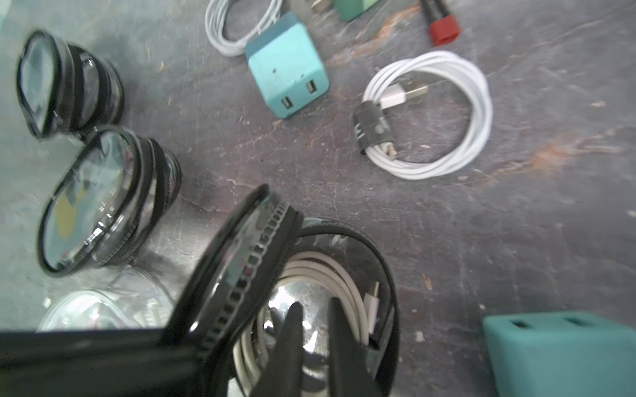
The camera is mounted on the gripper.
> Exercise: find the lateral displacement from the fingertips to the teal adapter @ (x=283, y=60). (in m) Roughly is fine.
left: 0.02
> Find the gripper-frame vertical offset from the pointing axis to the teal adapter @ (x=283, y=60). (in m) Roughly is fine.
up: 0.09
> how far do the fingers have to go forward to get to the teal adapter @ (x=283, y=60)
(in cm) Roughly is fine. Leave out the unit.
9
